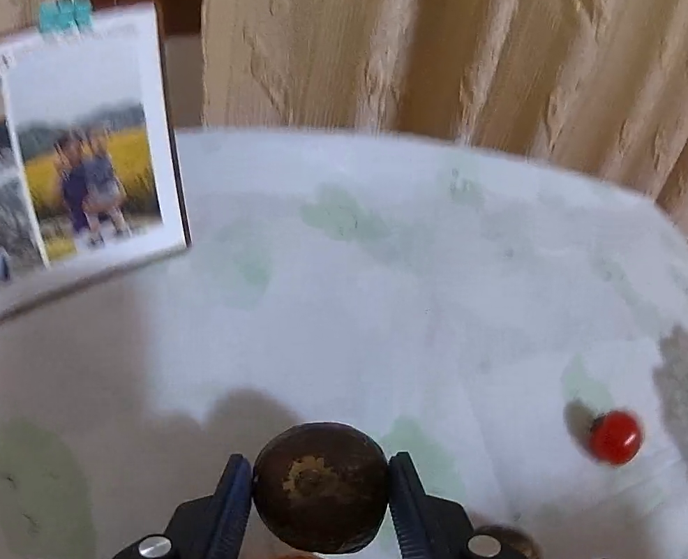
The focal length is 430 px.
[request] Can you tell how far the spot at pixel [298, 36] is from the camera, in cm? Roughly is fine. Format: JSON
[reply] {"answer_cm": 47}
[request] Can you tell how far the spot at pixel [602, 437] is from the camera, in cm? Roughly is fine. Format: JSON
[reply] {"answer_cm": 18}
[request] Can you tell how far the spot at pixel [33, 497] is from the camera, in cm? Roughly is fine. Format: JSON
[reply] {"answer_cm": 12}
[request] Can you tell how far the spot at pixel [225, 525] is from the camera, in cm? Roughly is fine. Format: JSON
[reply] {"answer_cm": 8}
